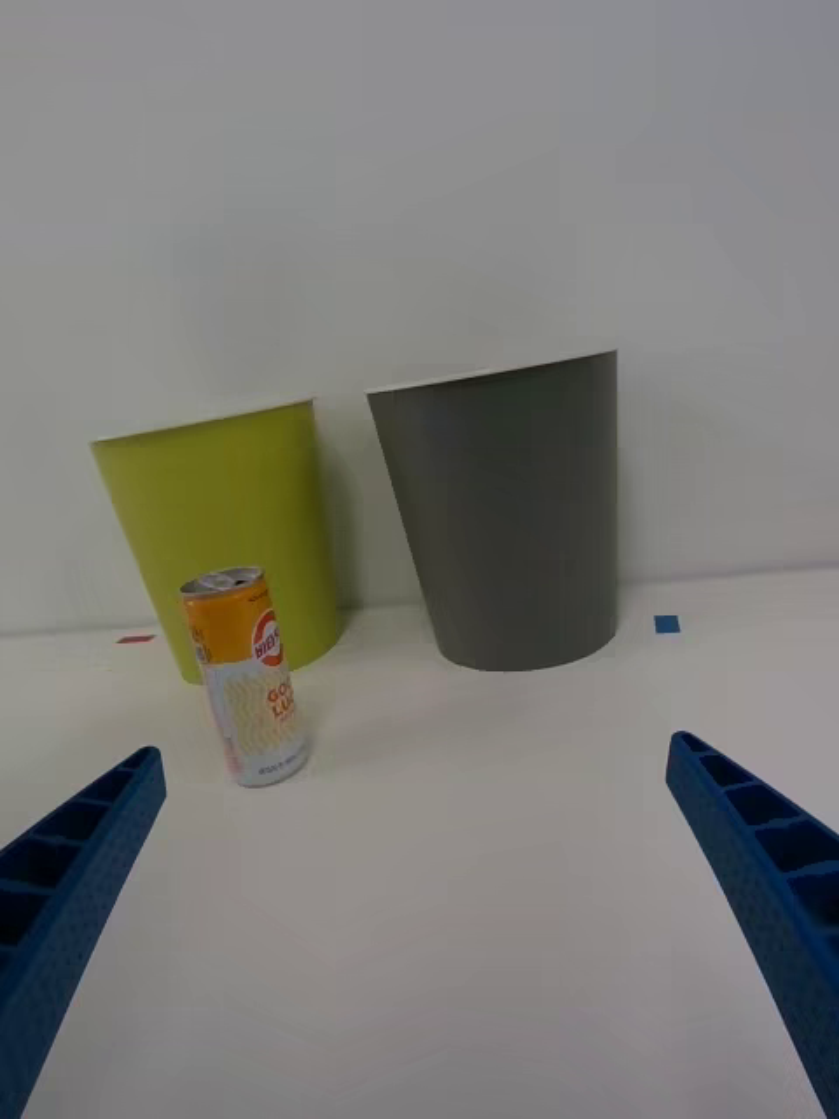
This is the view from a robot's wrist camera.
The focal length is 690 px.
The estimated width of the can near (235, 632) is 0.050 m.
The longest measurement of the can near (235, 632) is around 0.139 m.
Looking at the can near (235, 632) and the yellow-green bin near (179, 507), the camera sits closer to the can.
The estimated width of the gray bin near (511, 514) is 0.163 m.
